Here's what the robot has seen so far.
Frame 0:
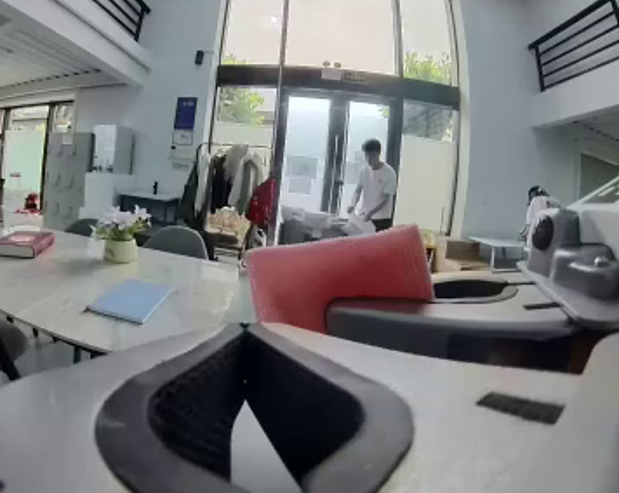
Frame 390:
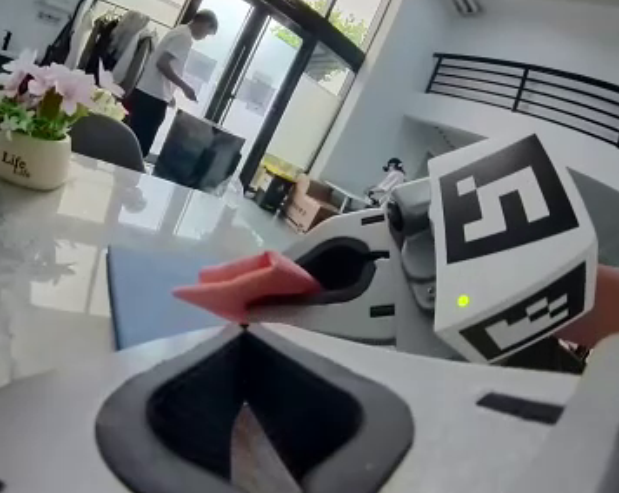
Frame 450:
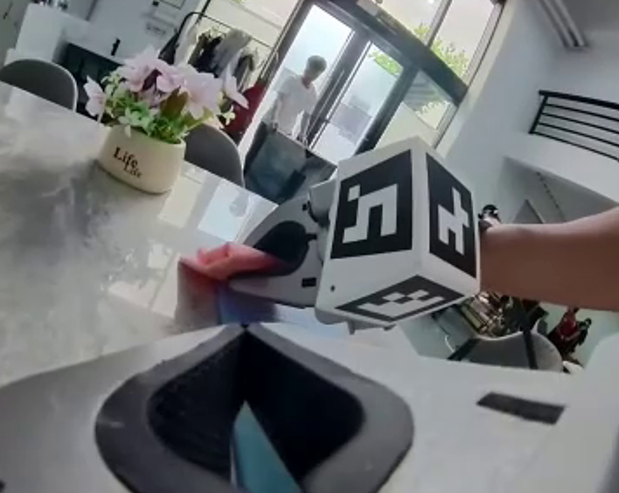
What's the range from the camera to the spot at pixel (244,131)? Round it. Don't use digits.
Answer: eight feet
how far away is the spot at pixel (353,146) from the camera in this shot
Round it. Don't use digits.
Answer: eleven feet
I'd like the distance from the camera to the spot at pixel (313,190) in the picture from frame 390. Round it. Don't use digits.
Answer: twelve feet
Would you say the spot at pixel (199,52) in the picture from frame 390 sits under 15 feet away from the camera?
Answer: yes
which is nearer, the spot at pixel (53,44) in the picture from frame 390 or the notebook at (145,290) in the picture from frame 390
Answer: the notebook at (145,290) in the picture from frame 390
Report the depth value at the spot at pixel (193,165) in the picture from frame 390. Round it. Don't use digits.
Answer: six feet
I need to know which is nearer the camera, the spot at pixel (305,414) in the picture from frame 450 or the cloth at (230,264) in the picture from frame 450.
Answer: the spot at pixel (305,414) in the picture from frame 450
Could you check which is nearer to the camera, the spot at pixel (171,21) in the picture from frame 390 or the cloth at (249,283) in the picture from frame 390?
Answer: the cloth at (249,283) in the picture from frame 390
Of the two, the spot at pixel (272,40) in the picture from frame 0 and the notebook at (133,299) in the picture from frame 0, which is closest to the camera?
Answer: the notebook at (133,299) in the picture from frame 0
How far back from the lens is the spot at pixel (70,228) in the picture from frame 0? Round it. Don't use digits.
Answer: three feet
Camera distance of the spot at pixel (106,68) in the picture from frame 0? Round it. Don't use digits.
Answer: seven feet
